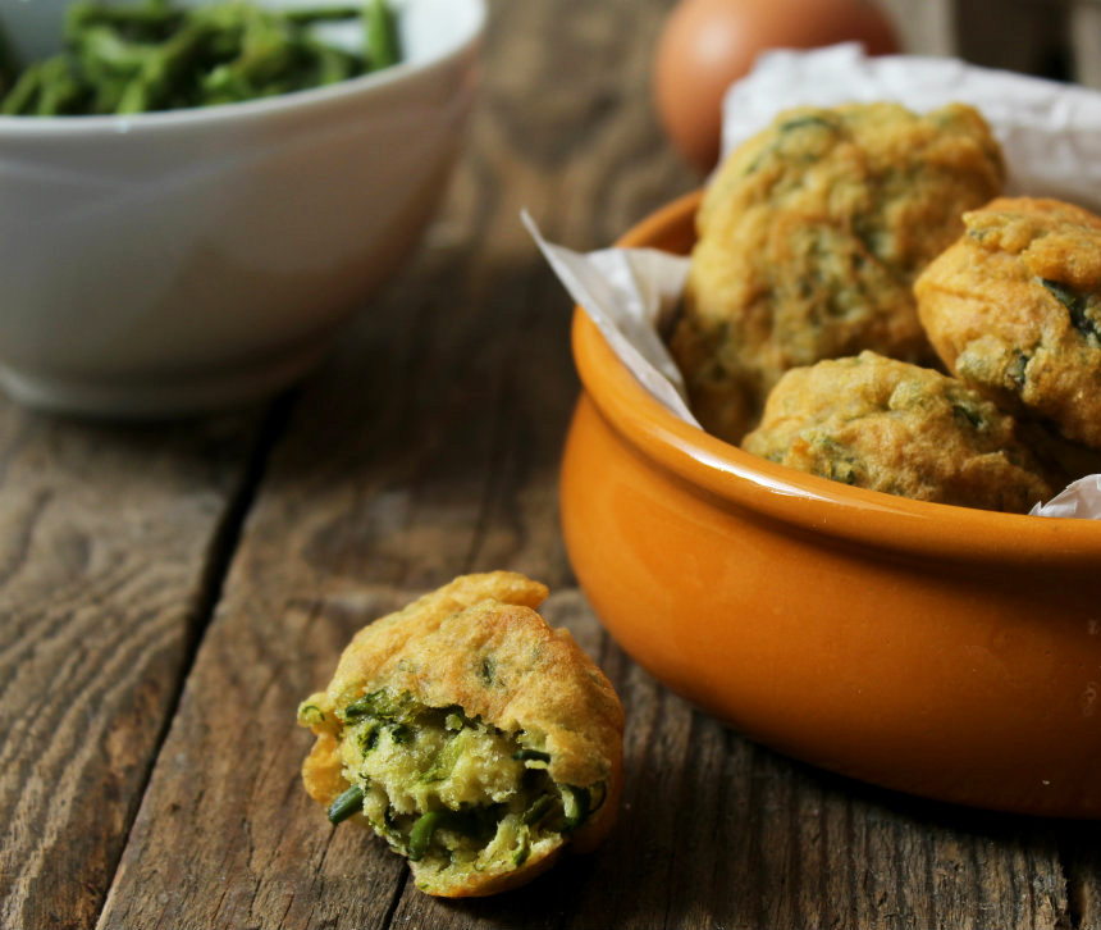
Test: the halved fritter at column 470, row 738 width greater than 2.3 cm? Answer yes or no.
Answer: Yes.
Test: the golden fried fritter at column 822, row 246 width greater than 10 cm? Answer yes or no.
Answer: No.
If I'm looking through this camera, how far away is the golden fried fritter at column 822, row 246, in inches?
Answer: ~13.1 in.
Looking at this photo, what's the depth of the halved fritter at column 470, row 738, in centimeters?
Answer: ~28.4 cm.
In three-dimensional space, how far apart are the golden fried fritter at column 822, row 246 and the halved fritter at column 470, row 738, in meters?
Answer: ~0.108 m.
